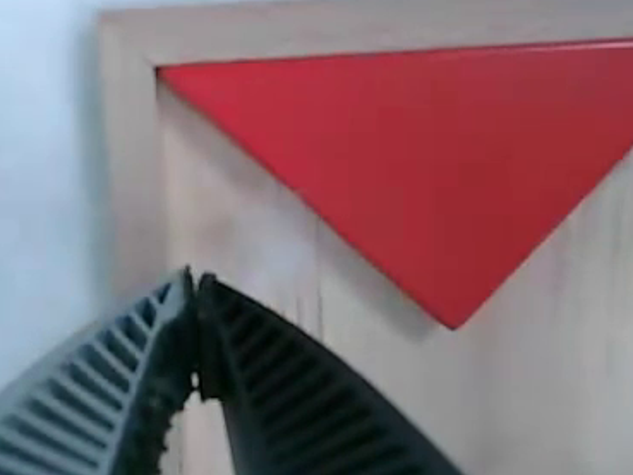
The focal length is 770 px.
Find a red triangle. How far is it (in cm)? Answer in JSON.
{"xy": [453, 144], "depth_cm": 13.4}
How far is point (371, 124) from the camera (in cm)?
13.4
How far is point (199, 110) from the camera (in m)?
0.136
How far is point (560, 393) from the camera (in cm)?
14.3
